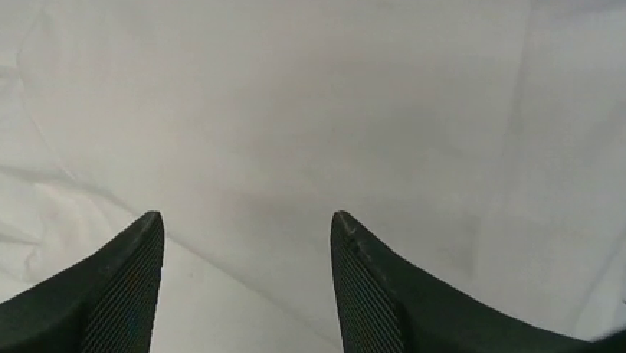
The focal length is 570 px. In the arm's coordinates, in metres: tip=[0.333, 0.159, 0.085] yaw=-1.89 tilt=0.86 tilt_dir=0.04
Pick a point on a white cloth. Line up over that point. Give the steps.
White cloth: pixel (616, 72)
Spot straight below the gripper: (320, 187)
Error right in the picture ~ 0.096 m
Error up in the picture ~ 0.041 m
Picture right, in the arm's axes = (cos(yaw), sin(yaw)) = (cos(-1.89), sin(-1.89)) = (-0.314, -0.949)
Picture up, in the arm's axes = (-sin(yaw), cos(yaw)) = (0.949, -0.314)
Move = error right * picture right + error up * picture up = 0.096 * (-0.314, -0.949) + 0.041 * (0.949, -0.314) = (0.009, -0.104) m
New position = tip + move = (0.333, 0.159) + (0.009, -0.104) = (0.342, 0.055) m
Length of the move = sqrt(0.009**2 + (-0.104)**2) = 0.104 m
Lined up already (within 0.02 m)? 0.104 >= 0.02, so no
